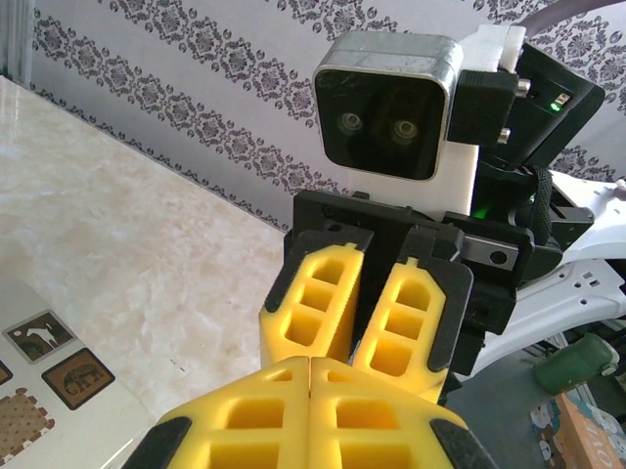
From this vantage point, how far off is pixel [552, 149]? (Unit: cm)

21.0 cm

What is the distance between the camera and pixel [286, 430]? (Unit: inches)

2.4 in

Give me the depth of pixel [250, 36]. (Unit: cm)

59.5 cm

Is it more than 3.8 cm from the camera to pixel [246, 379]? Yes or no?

yes

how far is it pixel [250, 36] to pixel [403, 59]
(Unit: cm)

55.8 cm

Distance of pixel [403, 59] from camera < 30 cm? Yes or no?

yes

